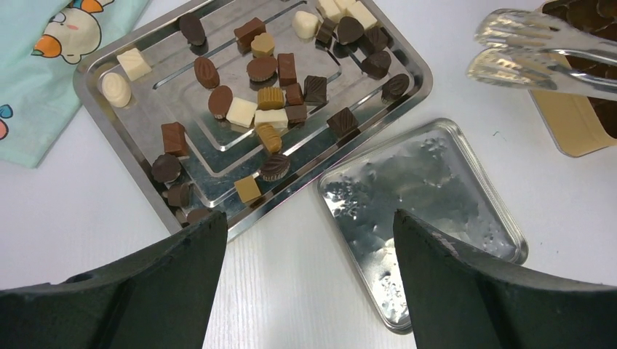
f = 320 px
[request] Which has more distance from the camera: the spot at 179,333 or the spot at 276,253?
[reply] the spot at 276,253
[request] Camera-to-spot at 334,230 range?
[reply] about 33.8 centimetres
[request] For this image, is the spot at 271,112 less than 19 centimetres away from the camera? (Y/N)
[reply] N
